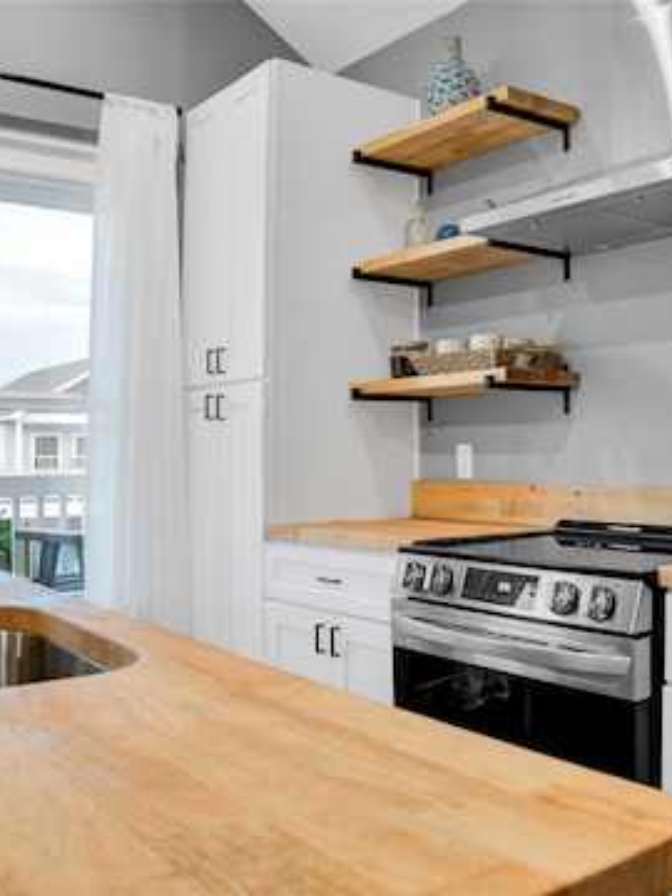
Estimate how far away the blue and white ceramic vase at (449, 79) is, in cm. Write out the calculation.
Edges: (446, 37), (472, 98)
Physical size: about 21.9 cm
Size in pixels = sqrt((472 - 446)^2 + (98 - 37)^2) = 66 px
Focal length: about 1040 px
Depth = focal length * physical size / size in pixels = 1040 * 21.9 / 66 = 345.1 cm
